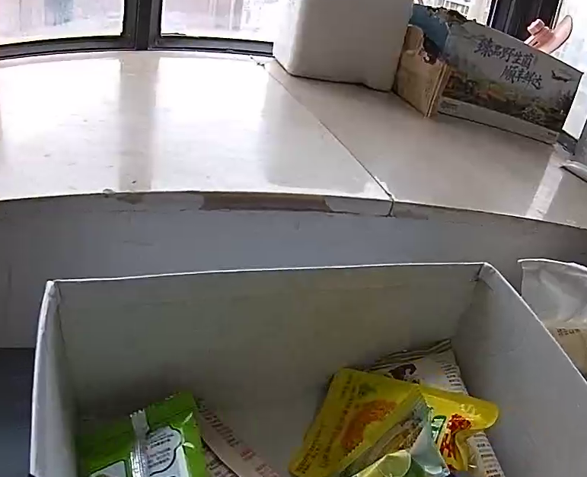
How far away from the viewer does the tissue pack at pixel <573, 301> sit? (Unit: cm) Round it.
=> About 32 centimeters
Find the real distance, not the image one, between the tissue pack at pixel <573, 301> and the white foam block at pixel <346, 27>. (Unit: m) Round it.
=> About 0.48 meters
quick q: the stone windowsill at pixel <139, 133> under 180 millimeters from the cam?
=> No
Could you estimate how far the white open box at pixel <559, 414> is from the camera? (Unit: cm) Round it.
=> About 24 centimeters
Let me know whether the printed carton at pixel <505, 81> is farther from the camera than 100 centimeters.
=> No
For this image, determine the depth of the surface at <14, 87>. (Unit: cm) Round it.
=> About 48 centimeters
